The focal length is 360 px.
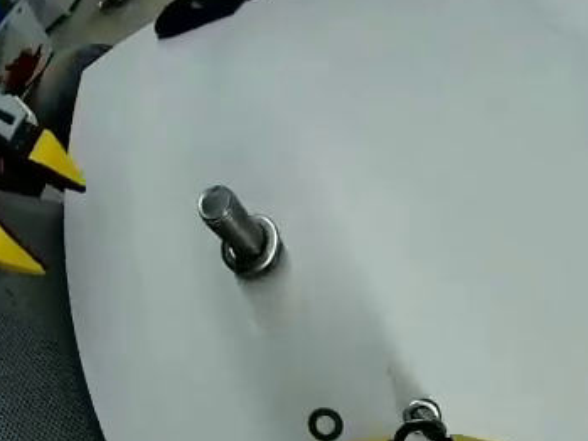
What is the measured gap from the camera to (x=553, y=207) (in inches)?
7.51

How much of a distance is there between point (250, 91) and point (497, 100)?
0.203 m

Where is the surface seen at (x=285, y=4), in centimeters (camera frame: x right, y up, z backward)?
(-2.9, 24.9, -35.8)

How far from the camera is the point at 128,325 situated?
22.8cm

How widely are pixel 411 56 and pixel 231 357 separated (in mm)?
273

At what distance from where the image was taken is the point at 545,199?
0.639 ft

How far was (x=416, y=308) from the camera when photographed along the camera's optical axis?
0.609 feet

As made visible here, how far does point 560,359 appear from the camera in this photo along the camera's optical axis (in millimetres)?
150

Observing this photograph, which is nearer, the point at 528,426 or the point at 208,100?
the point at 528,426

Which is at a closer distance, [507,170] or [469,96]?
[507,170]

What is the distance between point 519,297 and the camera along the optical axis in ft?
0.567

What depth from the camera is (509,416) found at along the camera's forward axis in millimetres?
146

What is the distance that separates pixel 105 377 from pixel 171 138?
0.635 ft

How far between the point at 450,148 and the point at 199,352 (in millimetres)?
213

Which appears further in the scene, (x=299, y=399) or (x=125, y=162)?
(x=125, y=162)

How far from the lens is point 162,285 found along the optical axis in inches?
9.17

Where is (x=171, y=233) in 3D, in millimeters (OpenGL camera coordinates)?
(-91, -6, -249)

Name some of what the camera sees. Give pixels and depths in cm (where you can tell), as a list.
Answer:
- white table (551, 185): 19.8 cm
- thin stud (422, 414)
